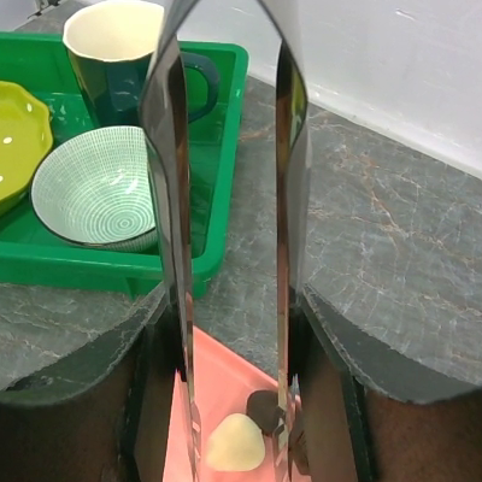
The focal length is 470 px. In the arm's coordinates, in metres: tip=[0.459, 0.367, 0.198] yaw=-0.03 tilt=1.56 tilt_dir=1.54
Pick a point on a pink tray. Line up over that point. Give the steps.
Pink tray: pixel (227, 377)
Going straight down, the gripper lands at: (230, 436)
Error right in the image ≈ -0.002 m
Error up in the image ≈ 0.041 m
Image right, in the arm's axes = (cos(yaw), sin(yaw)) = (cos(-0.03), sin(-0.03)) = (1.000, -0.030)
Image up, in the arm's axes = (-sin(yaw), cos(yaw)) = (0.030, 1.000)
Move = error right × image right + error up × image up = -0.002 × (1.000, -0.030) + 0.041 × (0.030, 1.000) = (-0.001, 0.041) m
Target = tip + move = (0.459, 0.367) + (-0.001, 0.041) = (0.458, 0.408) m
Length of the move = √((-0.001)² + 0.041²) = 0.041 m
Lined up to begin with (within 0.02 m)? 0.041 ≥ 0.02, so no
